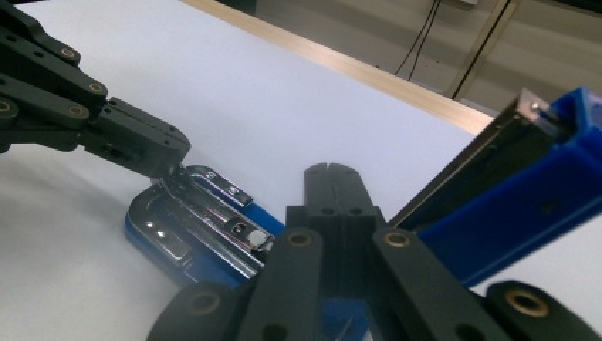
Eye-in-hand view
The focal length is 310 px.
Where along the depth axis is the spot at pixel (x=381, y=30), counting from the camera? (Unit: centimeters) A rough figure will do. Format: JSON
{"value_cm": 130}
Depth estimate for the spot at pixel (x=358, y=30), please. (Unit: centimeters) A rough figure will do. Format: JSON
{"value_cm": 134}
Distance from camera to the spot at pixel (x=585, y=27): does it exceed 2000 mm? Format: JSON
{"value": false}
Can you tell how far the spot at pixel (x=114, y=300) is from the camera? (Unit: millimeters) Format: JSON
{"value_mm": 138}
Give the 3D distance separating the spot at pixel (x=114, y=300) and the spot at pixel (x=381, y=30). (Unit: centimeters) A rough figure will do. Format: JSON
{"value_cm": 139}
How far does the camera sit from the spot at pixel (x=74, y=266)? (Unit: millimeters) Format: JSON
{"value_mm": 146}
